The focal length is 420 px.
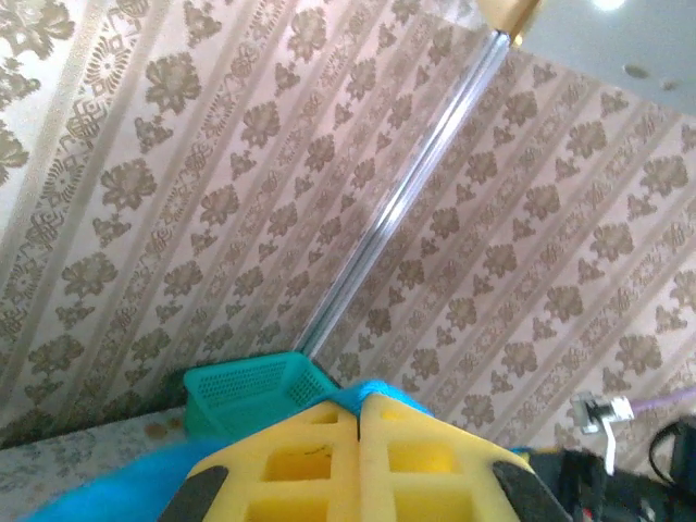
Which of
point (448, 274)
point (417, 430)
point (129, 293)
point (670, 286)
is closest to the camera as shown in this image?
point (417, 430)

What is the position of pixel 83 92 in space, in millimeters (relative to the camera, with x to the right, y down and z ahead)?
(-270, -169, 421)

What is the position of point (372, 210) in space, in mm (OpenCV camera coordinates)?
(45, -113, 933)

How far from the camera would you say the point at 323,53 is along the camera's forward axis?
59.8 cm

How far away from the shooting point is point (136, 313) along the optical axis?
2.093 feet

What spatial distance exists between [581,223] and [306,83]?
1.787 feet

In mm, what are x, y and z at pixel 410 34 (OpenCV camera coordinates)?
(97, -375, 694)

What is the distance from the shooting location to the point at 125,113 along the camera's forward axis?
46.1 centimetres

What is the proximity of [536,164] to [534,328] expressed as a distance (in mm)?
315

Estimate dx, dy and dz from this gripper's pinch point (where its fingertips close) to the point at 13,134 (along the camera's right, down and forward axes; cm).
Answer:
(-32.6, -15.6, 30.8)

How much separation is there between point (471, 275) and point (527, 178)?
21.9 centimetres

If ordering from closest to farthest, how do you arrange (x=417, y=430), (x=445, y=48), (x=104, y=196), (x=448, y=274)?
(x=417, y=430), (x=104, y=196), (x=445, y=48), (x=448, y=274)

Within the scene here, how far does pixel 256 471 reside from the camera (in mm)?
63

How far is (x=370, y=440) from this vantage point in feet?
0.230

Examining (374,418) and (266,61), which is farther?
(266,61)

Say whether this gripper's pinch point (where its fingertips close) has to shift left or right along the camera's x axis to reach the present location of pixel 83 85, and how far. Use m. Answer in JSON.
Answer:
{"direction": "left", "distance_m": 0.269}

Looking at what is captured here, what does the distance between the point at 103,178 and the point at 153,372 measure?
0.390m

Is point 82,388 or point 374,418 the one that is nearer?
point 374,418

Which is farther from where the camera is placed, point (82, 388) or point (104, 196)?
point (82, 388)

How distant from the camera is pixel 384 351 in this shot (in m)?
0.961

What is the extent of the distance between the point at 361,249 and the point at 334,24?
1.648 feet

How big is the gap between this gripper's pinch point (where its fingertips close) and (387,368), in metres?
0.887

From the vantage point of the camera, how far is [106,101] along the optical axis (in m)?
0.440

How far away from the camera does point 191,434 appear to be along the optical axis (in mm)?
764

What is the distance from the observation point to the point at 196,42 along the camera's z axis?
469 mm

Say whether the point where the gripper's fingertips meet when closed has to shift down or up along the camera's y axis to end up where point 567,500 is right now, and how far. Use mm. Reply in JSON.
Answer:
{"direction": "down", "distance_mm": 210}

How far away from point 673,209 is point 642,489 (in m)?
0.496
